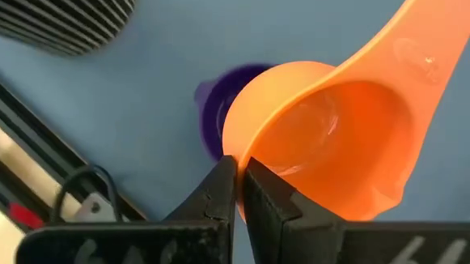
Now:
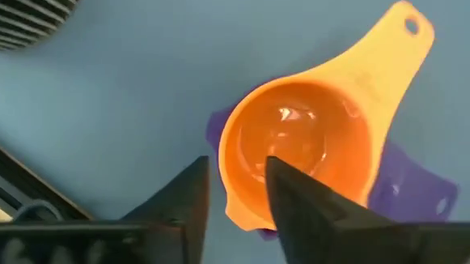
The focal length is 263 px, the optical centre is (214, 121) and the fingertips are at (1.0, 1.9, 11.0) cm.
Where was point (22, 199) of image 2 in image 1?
[68, 169]
